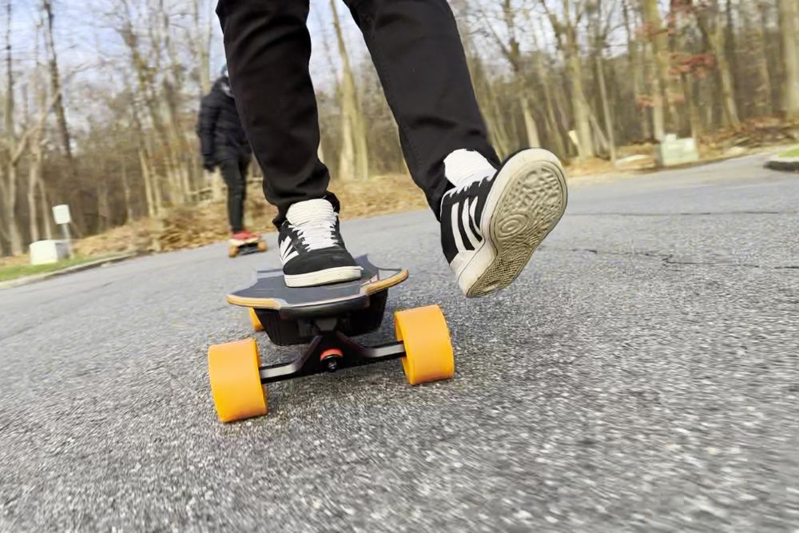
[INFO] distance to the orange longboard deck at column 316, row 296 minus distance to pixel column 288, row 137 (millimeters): -176
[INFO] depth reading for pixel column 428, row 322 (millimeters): 1067
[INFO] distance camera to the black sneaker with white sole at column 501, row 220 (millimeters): 1018
